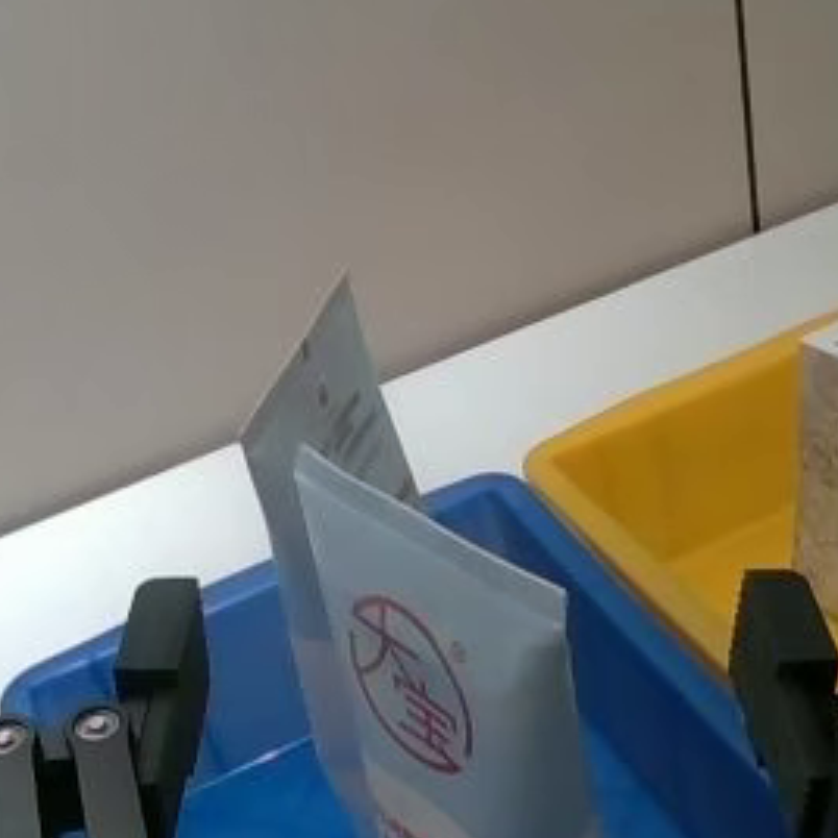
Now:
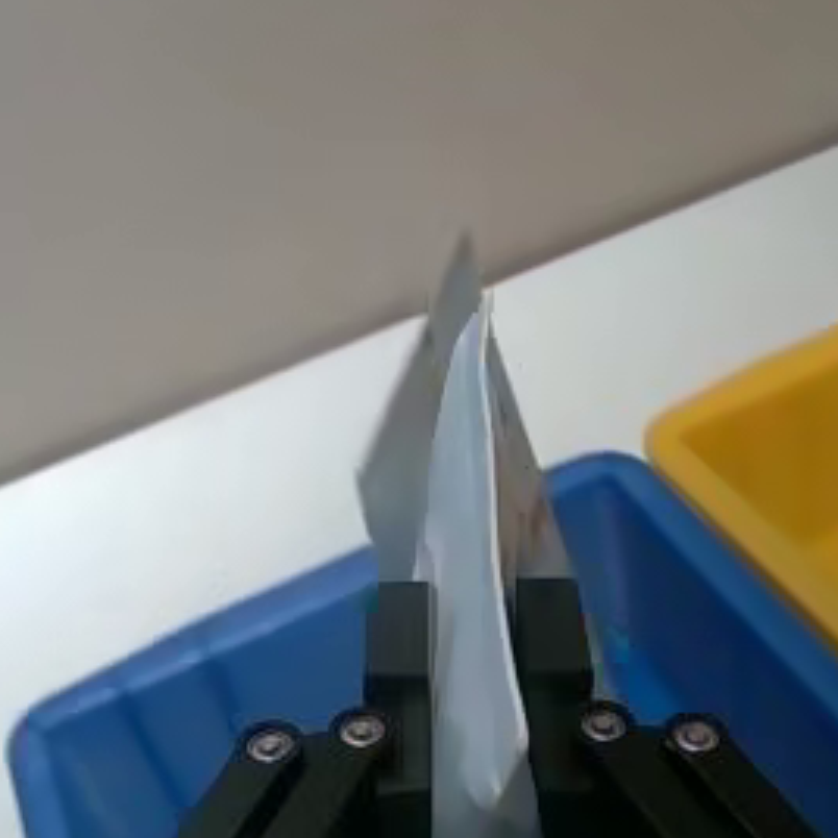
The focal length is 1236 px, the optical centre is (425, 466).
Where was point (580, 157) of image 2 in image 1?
[508, 252]
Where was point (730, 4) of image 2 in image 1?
[633, 122]
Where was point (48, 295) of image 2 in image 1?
[49, 366]
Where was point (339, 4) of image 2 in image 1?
[294, 125]
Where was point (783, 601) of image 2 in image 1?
[619, 579]
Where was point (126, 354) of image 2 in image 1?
[116, 418]
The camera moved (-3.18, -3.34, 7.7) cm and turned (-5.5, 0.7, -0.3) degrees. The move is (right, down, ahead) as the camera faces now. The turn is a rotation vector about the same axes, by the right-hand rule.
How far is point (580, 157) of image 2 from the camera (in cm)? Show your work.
Same point in image 1: (508, 252)
Lens distortion: small
With the camera's turn undone = (508, 252) rotated by (5.5, -0.7, 0.3) degrees = (496, 128)
Disparity in x = 496 - 580 = -84 px
Pixels from centre = 496 - 425 = 71 px
Depth = (focal length * move right - pixels from centre * move ahead) / disparity = (1236 * (-3.18) - 71 * 7.7) / (-84) = (-3930.48 - 546.7) / (-84) = -4477.18 / (-84) = 53.3 cm
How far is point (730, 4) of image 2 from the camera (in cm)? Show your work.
Same point in image 1: (633, 122)
Lens distortion: small
With the camera's turn undone = (633, 122) rotated by (5.5, -0.7, 0.3) degrees = (626, -8)
Disparity in x = 626 - 730 = -104 px
Pixels from centre = 626 - 425 = 201 px
Depth = (focal length * move right - pixels from centre * move ahead) / disparity = (1236 * (-3.18) - 201 * 7.7) / (-104) = (-3930.48 - 1547.7) / (-104) = -5478.18 / (-104) = 52.7 cm
